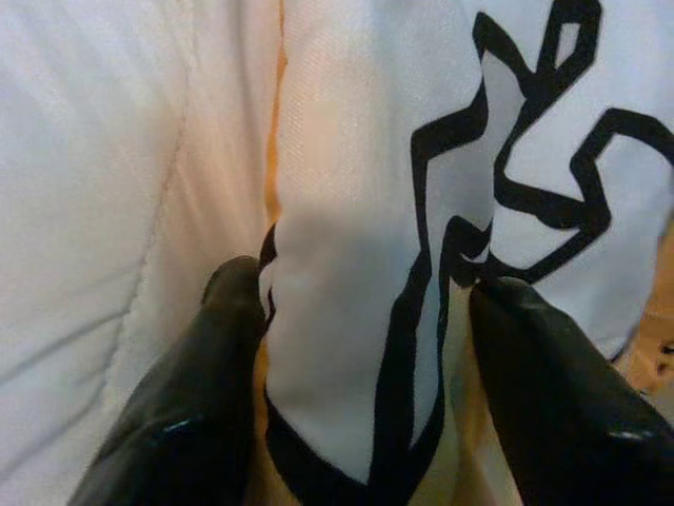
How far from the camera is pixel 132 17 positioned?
0.08m

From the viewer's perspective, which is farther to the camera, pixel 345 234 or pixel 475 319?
pixel 475 319

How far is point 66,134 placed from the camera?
77 mm

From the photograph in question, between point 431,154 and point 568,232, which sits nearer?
point 431,154

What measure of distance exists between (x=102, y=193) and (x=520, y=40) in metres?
0.10

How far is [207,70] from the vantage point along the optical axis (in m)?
0.09

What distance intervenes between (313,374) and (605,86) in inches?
3.94

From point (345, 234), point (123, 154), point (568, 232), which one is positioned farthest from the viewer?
point (568, 232)

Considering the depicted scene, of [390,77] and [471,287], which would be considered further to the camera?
[471,287]

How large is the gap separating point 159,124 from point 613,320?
0.428 ft

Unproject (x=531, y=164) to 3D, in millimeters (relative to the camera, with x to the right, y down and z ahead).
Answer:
(47, -23, 106)

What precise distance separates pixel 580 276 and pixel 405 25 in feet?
0.28

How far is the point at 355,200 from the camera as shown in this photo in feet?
0.20

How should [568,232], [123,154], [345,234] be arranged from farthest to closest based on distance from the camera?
[568,232] > [123,154] > [345,234]

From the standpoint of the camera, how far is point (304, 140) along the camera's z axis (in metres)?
0.06

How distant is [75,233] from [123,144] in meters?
0.02

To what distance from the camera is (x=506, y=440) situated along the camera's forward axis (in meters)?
0.08

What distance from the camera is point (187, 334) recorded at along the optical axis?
0.220ft

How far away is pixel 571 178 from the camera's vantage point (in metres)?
0.11

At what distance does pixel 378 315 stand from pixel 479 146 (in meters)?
0.04

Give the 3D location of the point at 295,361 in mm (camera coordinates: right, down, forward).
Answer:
(-7, 15, 63)

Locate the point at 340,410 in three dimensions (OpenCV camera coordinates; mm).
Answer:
(0, 22, 62)

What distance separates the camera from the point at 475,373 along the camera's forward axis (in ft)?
0.30
